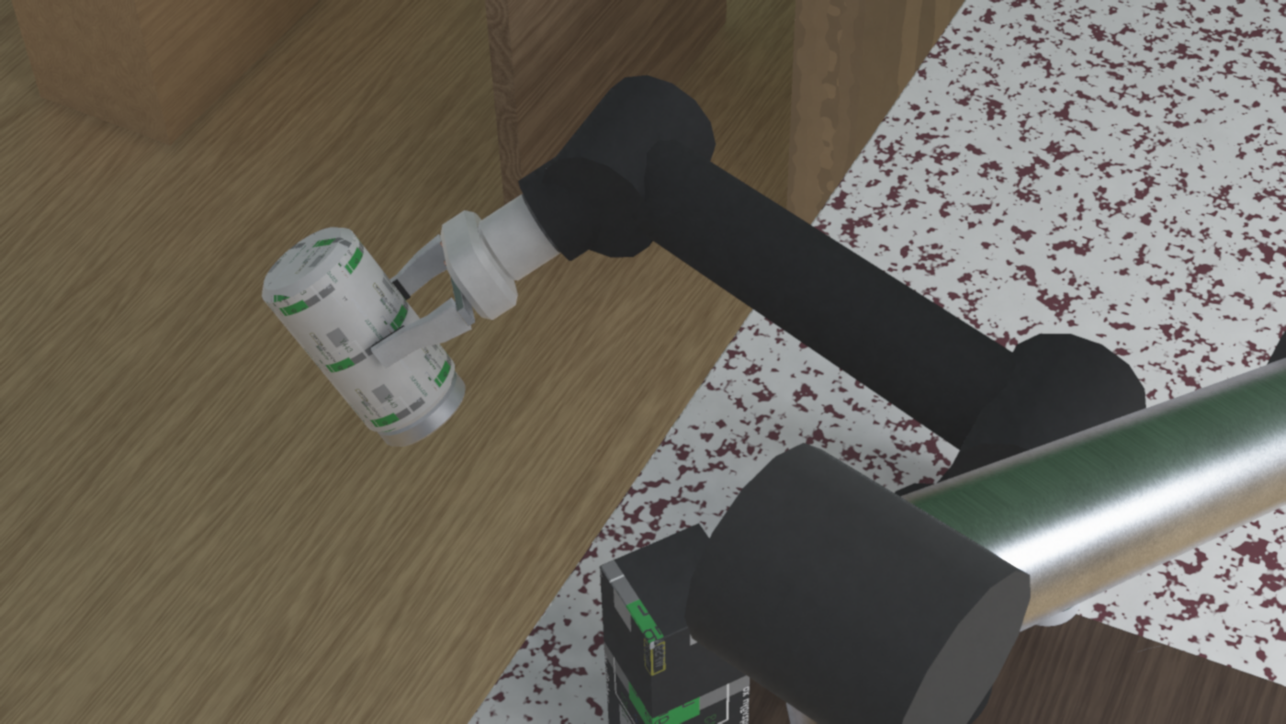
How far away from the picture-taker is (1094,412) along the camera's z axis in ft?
3.852

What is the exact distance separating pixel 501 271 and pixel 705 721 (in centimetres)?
34.0

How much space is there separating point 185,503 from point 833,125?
2.967ft

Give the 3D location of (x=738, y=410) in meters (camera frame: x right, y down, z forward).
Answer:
(0.074, 0.037, 1.606)

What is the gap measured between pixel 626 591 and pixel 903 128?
712 millimetres

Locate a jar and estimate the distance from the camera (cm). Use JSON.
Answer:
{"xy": [345, 327], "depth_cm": 141.3}

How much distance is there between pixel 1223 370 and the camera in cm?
162.3

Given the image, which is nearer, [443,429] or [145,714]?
[145,714]

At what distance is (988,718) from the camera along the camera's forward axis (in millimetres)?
1412

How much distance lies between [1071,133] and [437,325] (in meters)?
0.685

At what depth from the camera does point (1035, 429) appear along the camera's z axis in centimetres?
115.8

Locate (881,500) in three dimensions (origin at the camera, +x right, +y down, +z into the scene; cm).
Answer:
(8.0, 4.6, 69.2)

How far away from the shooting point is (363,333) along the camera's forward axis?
1418mm

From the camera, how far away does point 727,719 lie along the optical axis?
1.329 m

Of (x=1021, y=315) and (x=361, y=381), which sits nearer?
(x=361, y=381)

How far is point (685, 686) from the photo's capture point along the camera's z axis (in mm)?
1276

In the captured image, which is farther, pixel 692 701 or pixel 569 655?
pixel 569 655

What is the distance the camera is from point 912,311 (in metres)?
1.252
